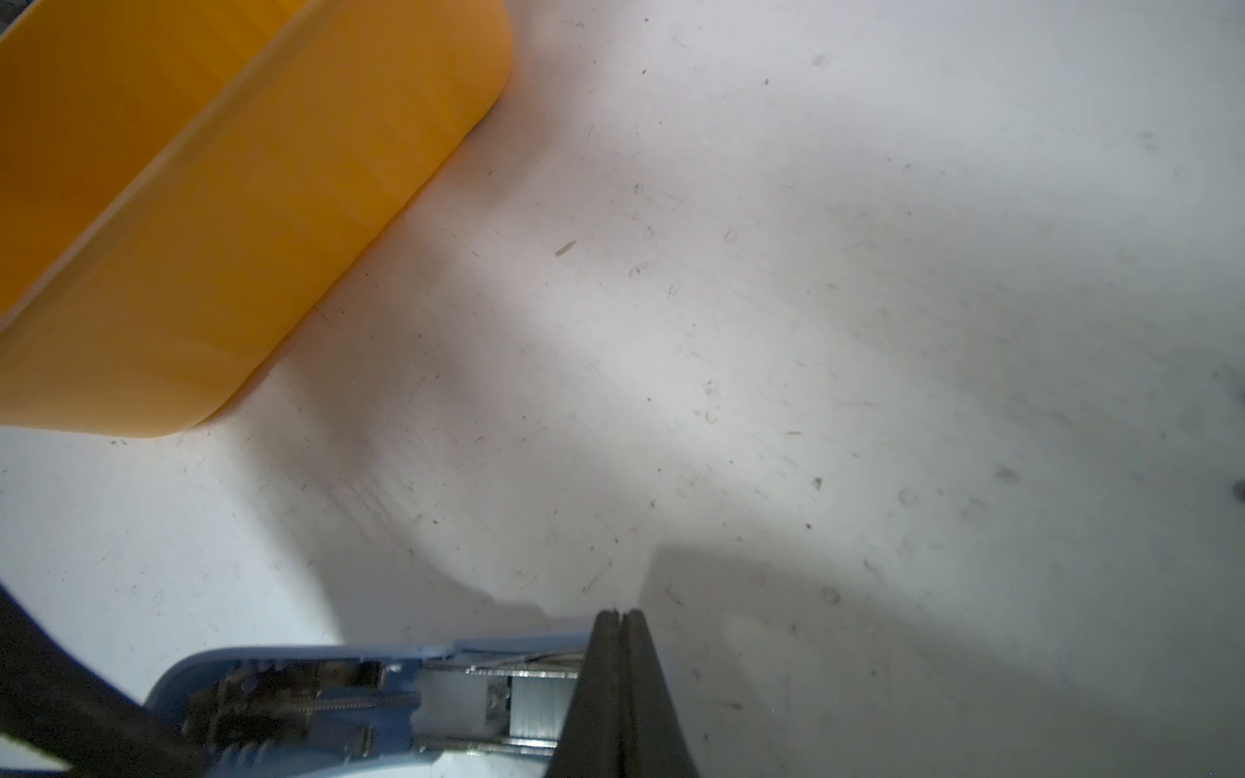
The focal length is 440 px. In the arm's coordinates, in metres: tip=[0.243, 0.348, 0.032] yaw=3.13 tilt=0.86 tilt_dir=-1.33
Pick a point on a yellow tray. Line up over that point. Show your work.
Yellow tray: pixel (222, 139)
Going straight down, the gripper lands at: (637, 619)
Gap right in the image ≈ -0.095 m
Gap up in the image ≈ 0.112 m
Image right, in the arm's axes = (cos(yaw), sin(yaw)) = (cos(3.13), sin(3.13)) = (-1.000, 0.012)
Image up, in the arm's axes = (-sin(yaw), cos(yaw)) = (-0.012, -1.000)
Move = gap right × image right + gap up × image up = -0.095 × (-1.000, 0.012) + 0.112 × (-0.012, -1.000) = (0.094, -0.113) m
New position = tip + move = (0.243, 0.348) + (0.094, -0.113) = (0.337, 0.235) m
Distance to move = √(0.094² + (-0.113)²) = 0.147 m
Already lined up (within 0.02 m)? 0.147 ≥ 0.02, so no
